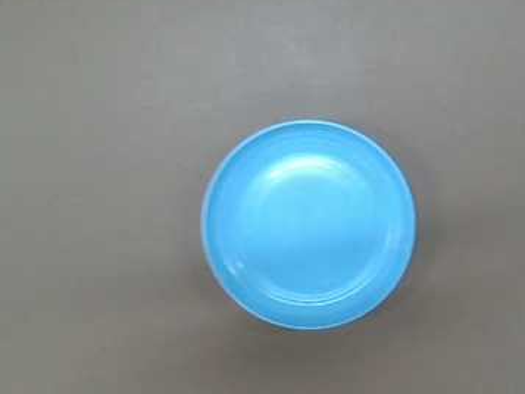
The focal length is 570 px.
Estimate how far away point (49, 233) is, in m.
0.560
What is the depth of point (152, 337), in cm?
57.4
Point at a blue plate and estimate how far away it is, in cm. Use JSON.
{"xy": [309, 225], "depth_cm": 55.0}
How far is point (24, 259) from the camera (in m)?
0.565
